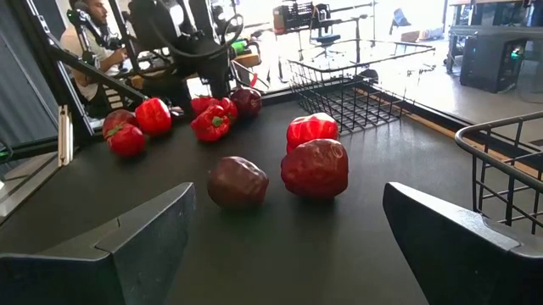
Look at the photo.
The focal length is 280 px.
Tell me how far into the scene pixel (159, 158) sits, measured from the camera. 22.0 in
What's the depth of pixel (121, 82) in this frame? 27.2 in
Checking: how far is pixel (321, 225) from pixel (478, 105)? 130.8 in
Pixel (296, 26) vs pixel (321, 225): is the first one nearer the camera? no
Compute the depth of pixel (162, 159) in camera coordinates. 21.7 in
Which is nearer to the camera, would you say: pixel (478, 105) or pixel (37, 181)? pixel (37, 181)
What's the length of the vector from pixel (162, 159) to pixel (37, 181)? 10.0 in
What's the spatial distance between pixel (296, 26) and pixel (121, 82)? 118.7 in
